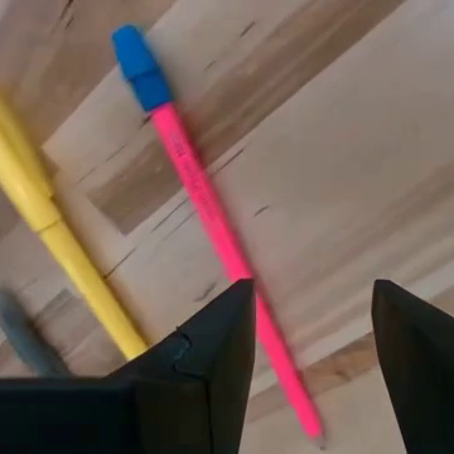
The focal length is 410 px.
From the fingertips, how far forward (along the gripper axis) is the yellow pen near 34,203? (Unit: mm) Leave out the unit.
42
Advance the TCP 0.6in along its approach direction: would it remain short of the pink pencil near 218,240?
yes
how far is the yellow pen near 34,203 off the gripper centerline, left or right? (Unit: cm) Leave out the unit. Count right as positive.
-9.8
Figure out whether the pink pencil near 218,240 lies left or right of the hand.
left
